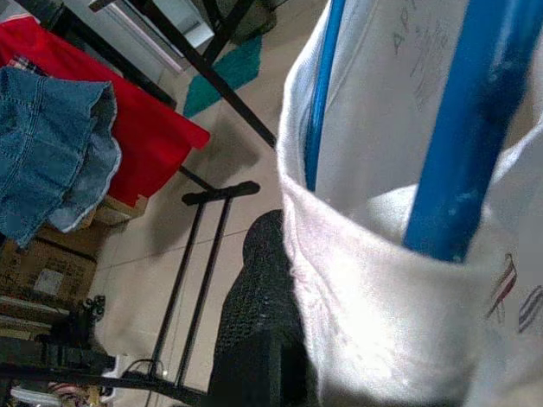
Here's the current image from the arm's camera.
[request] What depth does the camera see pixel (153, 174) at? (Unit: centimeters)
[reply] 102.5
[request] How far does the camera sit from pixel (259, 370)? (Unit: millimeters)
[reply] 60
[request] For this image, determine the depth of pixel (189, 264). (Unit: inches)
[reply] 48.0
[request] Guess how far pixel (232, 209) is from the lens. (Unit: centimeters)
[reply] 120.9
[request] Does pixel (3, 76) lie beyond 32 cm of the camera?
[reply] yes
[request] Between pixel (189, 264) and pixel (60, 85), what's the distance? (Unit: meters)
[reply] 0.689
